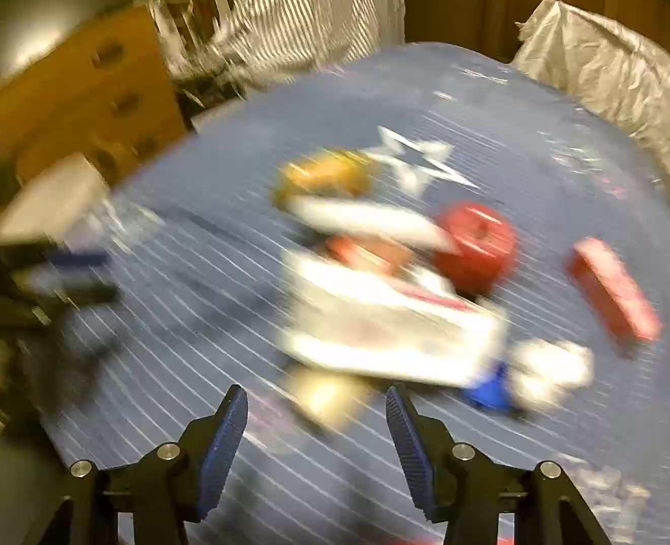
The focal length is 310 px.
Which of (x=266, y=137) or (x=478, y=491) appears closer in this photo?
(x=478, y=491)

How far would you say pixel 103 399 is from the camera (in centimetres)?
20.1

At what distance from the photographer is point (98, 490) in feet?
0.175

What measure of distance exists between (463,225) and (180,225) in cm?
26.9

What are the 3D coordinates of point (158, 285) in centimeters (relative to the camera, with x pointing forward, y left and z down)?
(25.7, 16.2, 0.8)

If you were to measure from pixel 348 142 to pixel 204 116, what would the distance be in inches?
31.67

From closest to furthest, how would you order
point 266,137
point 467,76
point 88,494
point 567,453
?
1. point 88,494
2. point 567,453
3. point 266,137
4. point 467,76

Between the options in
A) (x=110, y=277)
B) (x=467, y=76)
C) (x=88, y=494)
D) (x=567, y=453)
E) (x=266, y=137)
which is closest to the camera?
(x=88, y=494)

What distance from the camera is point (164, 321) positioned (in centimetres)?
24.4

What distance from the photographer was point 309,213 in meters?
0.260

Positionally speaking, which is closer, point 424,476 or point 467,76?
point 424,476

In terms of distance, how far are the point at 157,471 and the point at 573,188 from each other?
553mm

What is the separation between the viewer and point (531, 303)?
0.250 metres

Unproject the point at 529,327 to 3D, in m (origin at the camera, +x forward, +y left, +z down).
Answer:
(0.235, -0.171, 0.042)

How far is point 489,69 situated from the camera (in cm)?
70.3

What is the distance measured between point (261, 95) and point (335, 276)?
465 mm

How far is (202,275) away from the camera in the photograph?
25.9cm

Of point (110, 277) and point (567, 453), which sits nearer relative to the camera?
point (567, 453)

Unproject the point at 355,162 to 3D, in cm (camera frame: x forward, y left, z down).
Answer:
(32.0, -2.3, -11.8)

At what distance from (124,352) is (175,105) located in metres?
0.932

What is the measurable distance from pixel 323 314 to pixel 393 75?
0.601 meters

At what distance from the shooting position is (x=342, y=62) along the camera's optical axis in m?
0.614

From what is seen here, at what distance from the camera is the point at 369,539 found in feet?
0.490
